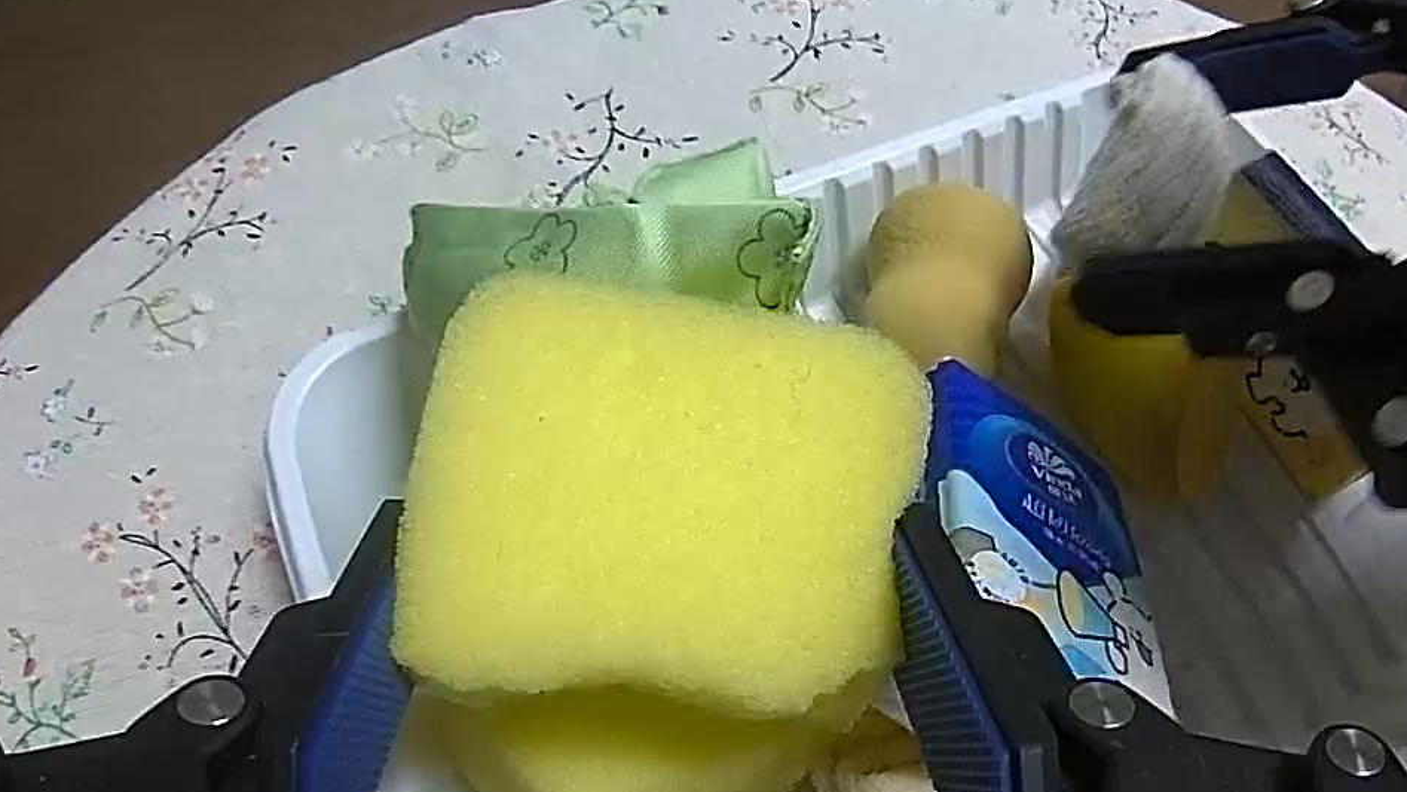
object width the bright yellow sponge @ x=654, y=491 (cm) = 5.8
the white ribbed tray distance from viewpoint (cm) = 16.8
viewer distance to the bright yellow sponge @ x=654, y=491 (cm) = 10.5
